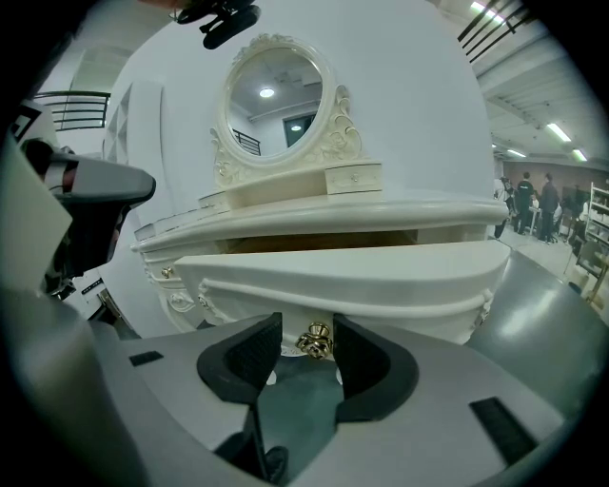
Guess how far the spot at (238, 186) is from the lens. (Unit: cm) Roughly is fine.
That's 47cm.
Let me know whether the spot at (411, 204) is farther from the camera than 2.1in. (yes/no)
Yes
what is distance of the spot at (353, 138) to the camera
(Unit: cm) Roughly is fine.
It's 43cm away.
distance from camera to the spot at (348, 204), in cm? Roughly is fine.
13cm or so.
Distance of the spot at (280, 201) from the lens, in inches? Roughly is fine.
It's 21in away.
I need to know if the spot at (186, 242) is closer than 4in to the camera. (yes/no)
No
